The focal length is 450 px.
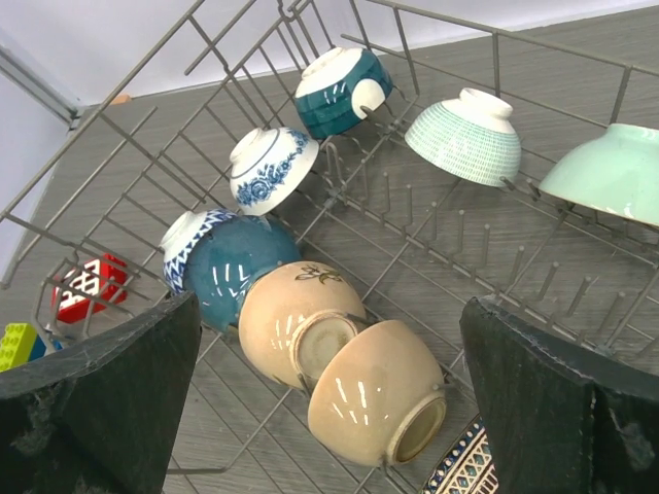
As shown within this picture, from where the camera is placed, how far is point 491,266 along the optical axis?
0.45m

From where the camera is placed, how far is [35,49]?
0.79 metres

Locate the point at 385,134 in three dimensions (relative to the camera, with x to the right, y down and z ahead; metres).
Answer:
(0.066, -0.131, 0.519)

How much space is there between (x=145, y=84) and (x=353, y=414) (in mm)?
743

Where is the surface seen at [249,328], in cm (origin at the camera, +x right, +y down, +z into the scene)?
(-6.8, 7.0, 38.0)

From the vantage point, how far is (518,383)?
4.02 inches

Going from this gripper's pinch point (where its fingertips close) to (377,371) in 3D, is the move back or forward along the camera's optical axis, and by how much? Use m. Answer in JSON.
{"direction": "forward", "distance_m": 0.160}

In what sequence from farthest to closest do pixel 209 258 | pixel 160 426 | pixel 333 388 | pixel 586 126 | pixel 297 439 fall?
pixel 586 126, pixel 297 439, pixel 209 258, pixel 333 388, pixel 160 426

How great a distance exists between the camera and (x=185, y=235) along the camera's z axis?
455 millimetres

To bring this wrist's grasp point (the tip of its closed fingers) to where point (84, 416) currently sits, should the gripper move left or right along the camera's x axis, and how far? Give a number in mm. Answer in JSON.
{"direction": "left", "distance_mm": 45}

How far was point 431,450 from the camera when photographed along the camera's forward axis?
0.40m

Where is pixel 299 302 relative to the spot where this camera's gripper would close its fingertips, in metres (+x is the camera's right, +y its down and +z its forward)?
(-0.025, 0.025, 0.214)

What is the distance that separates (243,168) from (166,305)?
0.36 meters

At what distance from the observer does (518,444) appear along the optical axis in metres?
0.10

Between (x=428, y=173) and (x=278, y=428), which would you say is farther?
(x=428, y=173)

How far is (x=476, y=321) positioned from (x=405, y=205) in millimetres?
393

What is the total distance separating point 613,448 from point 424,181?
0.47 m

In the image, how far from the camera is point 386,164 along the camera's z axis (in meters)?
0.55

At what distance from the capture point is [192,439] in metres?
0.48

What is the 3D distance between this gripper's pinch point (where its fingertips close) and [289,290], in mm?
225

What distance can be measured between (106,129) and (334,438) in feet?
2.41

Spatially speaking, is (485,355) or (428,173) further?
(428,173)

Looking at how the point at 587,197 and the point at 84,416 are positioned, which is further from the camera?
the point at 587,197

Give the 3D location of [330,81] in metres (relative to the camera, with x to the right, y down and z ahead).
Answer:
(0.001, -0.174, 0.471)

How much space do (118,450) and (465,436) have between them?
23.2 cm

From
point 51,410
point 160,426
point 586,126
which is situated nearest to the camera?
point 51,410

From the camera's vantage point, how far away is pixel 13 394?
2.62 inches
